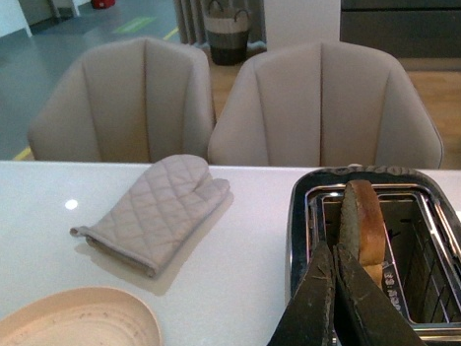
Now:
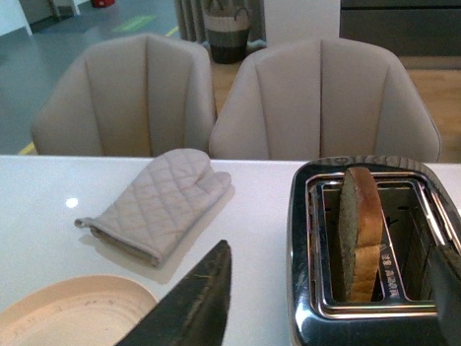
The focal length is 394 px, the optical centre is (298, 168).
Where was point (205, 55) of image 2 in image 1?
[204, 59]
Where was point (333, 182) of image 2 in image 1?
[334, 194]
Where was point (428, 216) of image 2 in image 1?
[431, 231]
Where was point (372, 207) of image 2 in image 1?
[374, 224]
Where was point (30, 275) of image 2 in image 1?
[23, 286]
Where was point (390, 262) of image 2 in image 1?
[393, 281]
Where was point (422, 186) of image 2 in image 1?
[425, 199]
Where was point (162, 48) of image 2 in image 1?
[160, 52]
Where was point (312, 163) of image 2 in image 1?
[312, 173]
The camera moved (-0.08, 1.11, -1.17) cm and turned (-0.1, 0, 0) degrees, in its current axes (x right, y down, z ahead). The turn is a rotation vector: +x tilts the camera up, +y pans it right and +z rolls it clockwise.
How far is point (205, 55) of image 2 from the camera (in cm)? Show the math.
Match in image 1: (204, 59)
Lens distortion: small
Corrected for the turn = (204, 59) rotated by (0.1, 0, 0) degrees = (204, 58)
Disparity in y = 58 - 55 = 3 px, too small to triangulate
Estimated depth: about 92.2 cm
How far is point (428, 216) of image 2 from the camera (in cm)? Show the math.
Match in image 1: (431, 231)
Lens distortion: small
Corrected for the turn = (431, 231) rotated by (0.1, 0, 0) degrees = (431, 230)
Disparity in y = 230 - 216 = 14 px
Pixels from centre = 230 - 168 = 62 px
Depth = (focal length * move down - pixels from centre * move ahead) / disparity = (394 * 1.11 - 62 * (-1.17)) / 14 = (437.34 - (-72.54)) / 14 = 509.88 / 14 = 36.4 cm
